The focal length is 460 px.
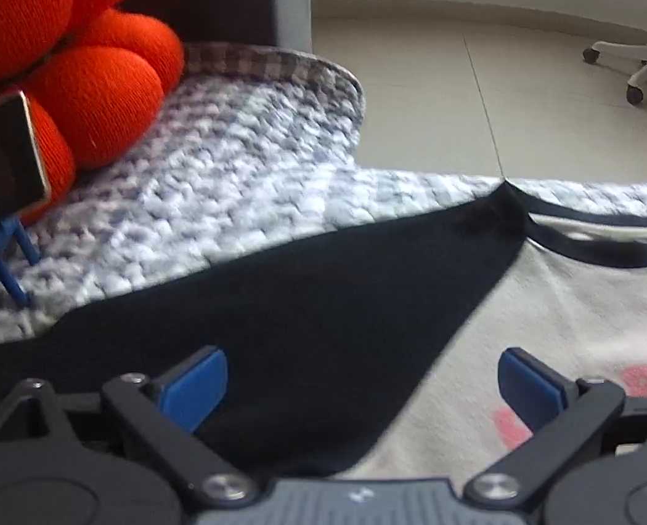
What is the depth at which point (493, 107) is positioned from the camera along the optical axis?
119.3 cm

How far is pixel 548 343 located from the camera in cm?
20.2

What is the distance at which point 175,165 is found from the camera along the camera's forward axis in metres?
0.361

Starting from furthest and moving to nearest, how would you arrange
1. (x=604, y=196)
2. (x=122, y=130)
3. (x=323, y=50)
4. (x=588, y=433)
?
(x=323, y=50) → (x=122, y=130) → (x=604, y=196) → (x=588, y=433)

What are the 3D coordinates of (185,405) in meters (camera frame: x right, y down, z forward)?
(-0.036, 0.037, 0.111)

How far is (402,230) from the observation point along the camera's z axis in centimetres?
25.6

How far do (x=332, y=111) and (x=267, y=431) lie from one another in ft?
1.355

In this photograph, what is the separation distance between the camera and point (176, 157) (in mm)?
367

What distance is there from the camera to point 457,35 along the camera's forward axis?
1616 mm

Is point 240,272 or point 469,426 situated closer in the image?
point 469,426

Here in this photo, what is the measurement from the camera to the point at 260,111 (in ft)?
1.499

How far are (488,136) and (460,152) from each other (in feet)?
0.391

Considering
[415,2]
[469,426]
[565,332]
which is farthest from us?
[415,2]

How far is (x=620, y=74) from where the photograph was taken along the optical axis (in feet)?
4.474

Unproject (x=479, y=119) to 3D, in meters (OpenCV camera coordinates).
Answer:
(0.416, -0.386, 1.152)

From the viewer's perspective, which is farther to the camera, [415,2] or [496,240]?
[415,2]

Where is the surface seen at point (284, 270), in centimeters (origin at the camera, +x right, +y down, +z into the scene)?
(-2.0, 0.4, 23.5)

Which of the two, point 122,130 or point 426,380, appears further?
point 122,130

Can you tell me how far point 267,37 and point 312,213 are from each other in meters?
0.317

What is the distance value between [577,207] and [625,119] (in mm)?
1192

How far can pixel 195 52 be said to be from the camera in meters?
0.510

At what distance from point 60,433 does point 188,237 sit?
22.0 cm

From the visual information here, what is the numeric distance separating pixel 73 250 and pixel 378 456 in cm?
25.9
